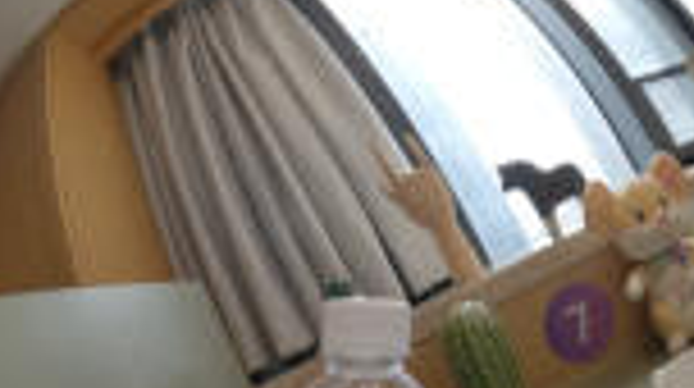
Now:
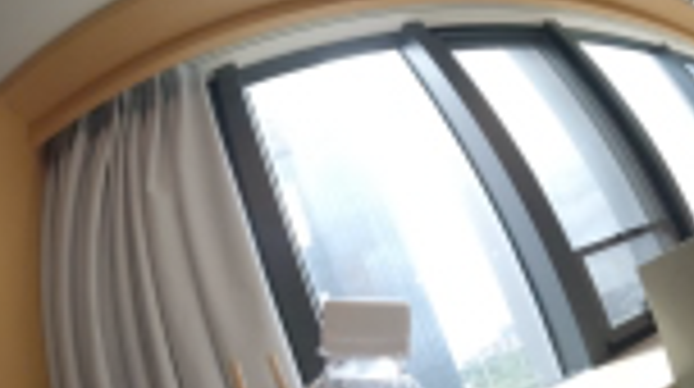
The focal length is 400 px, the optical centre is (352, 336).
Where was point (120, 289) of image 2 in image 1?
[234, 136]
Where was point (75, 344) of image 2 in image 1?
[194, 194]
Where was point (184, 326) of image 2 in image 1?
[306, 150]
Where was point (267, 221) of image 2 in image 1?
[356, 67]
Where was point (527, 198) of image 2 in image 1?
[582, 35]
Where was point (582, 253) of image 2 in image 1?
[640, 81]
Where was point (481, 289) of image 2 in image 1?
[560, 113]
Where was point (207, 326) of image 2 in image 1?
[326, 148]
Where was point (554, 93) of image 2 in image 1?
out of view
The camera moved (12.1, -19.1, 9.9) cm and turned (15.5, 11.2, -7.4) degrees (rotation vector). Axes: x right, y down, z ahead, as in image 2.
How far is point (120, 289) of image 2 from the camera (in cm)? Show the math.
In image 1: (234, 136)
Lens distortion: too large to triangulate
Estimated depth ≈ 81.1 cm
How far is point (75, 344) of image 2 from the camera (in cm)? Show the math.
In image 1: (194, 194)
Lens distortion: too large to triangulate
Estimated depth ≈ 77.7 cm
